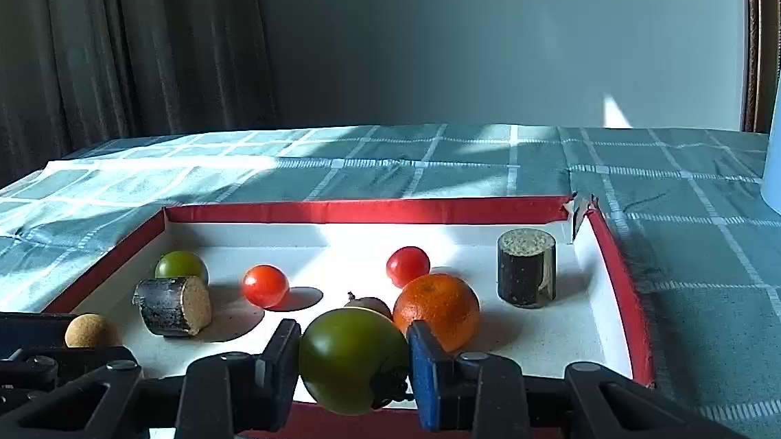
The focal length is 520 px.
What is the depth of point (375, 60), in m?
1.236
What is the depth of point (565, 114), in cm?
103.5
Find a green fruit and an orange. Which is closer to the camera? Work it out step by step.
Green fruit: pixel (354, 359), depth ≈ 12.6 cm
Orange: pixel (439, 309), depth ≈ 24.3 cm
Comparison: 12.6 < 24.3
Closer: green fruit
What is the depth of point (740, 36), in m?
0.743
